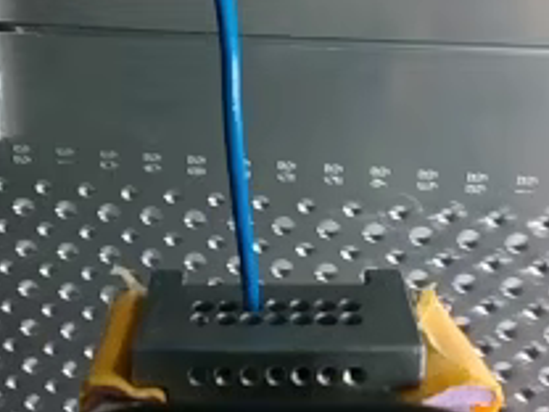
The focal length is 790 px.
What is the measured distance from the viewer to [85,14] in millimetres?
335

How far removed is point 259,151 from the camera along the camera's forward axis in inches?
13.48

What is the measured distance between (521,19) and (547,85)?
2.8 centimetres

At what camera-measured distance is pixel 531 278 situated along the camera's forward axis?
0.343 meters

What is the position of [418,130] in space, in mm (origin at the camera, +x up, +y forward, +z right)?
(31, 331, 60)

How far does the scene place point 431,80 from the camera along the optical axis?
0.325 m

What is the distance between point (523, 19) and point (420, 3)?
0.133 ft

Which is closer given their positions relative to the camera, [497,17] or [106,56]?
[497,17]

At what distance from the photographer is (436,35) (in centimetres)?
32.0

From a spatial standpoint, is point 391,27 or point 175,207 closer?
point 391,27

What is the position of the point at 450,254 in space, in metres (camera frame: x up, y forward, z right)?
(-0.021, 0.346, 0.076)

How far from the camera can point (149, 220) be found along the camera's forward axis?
359 millimetres

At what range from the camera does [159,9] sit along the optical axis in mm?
331

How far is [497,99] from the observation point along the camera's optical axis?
32.4 centimetres

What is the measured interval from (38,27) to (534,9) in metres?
0.205

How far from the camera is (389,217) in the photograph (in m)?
0.343

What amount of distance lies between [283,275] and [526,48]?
14.0 centimetres

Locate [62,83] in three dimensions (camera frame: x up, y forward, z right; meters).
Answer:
(0.053, 0.345, -0.092)

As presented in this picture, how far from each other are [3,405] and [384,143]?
0.227 metres

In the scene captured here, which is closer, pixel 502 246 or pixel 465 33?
pixel 465 33

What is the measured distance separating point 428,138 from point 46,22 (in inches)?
6.67
